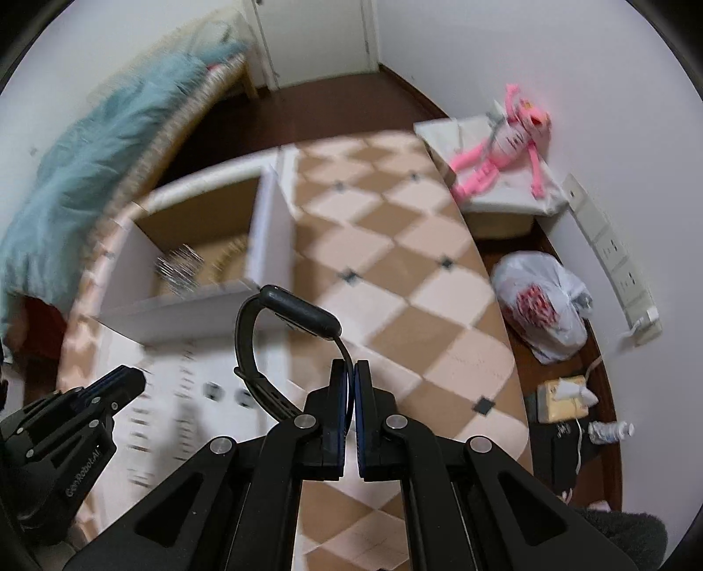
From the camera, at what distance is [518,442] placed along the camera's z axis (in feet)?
0.48

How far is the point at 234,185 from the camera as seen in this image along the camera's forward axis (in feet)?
0.70

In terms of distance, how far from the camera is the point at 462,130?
713 mm

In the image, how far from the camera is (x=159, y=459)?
165mm

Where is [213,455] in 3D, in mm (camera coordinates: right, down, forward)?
(-36, 42, 56)

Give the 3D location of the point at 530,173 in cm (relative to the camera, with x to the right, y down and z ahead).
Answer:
(51.5, -35.7, 58.1)

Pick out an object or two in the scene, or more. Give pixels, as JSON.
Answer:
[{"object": "black watch-like band", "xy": [284, 314]}]

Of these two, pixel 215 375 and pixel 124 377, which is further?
pixel 215 375

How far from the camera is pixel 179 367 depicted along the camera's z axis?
8.09 inches

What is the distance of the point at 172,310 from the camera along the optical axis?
165 millimetres

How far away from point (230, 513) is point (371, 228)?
0.791 ft

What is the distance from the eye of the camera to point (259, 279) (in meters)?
0.15

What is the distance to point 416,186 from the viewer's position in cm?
27.1

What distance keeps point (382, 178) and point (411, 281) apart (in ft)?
0.46

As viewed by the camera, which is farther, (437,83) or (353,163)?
(437,83)

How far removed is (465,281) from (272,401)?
0.572ft

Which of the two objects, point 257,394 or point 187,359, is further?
point 187,359

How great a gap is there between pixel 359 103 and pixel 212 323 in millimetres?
1695
